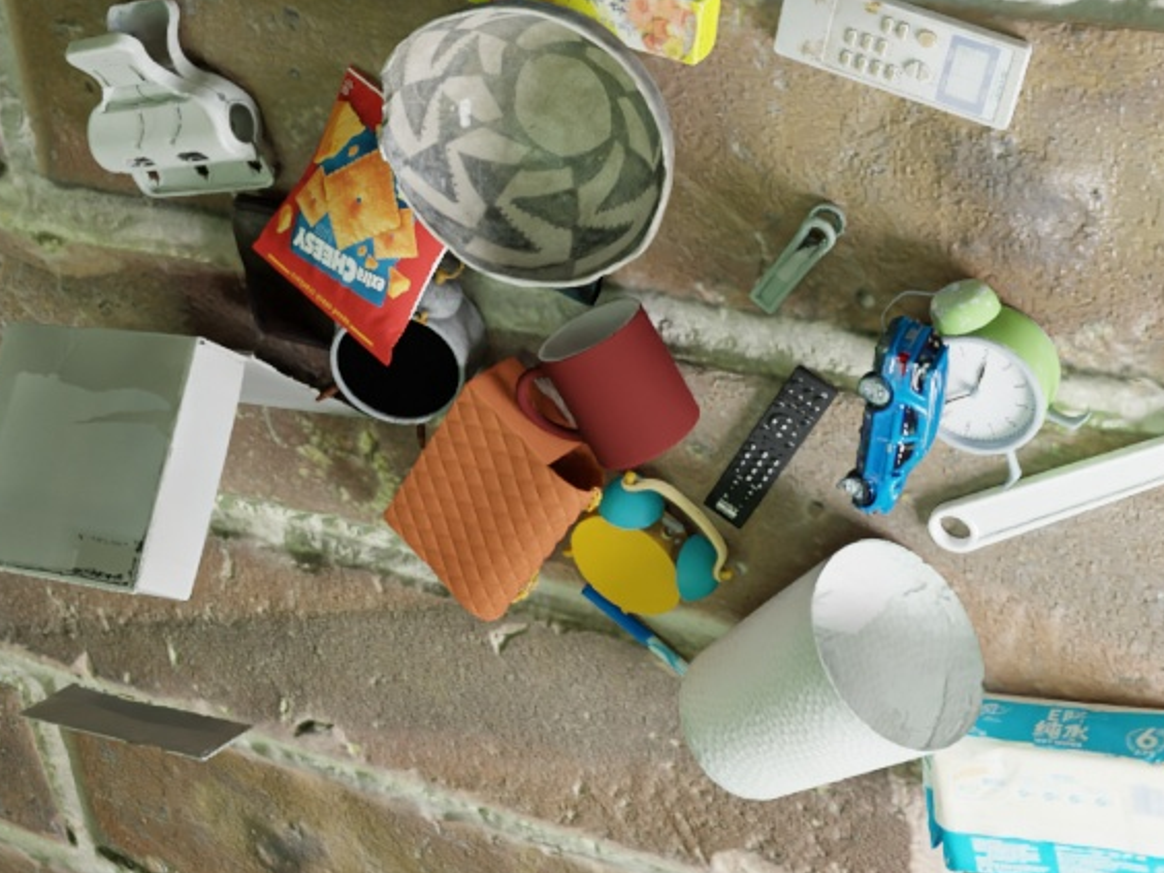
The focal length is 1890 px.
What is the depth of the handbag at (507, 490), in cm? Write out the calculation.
Endpoints: (534, 372), (408, 547)
True size ≈ 14.6 cm
Size in pixels = √((534 - 408)² + (547 - 372)²) = 216 px
Depth = focal length · true size / size in pixels = 1890 · 14.6 / 216 = 127.8 cm
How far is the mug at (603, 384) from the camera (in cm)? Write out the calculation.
Endpoints: (565, 323), (652, 461)
True size ≈ 10.3 cm
Size in pixels = √((652 - 565)² + (461 - 323)²) = 163 px
Depth = focal length · true size / size in pixels = 1890 · 10.3 / 163 = 119.4 cm
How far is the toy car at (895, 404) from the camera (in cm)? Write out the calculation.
Endpoints: (913, 317), (877, 516)
True size ≈ 11.3 cm
Size in pixels = √((913 - 877)² + (516 - 317)²) = 202 px
Depth = focal length · true size / size in pixels = 1890 · 11.3 / 202 = 105.7 cm
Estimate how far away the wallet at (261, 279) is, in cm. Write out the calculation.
Endpoints: (242, 194), (308, 347)
True size ≈ 11.5 cm
Size in pixels = √((308 - 242)² + (347 - 194)²) = 167 px
Depth = focal length · true size / size in pixels = 1890 · 11.5 / 167 = 130.1 cm
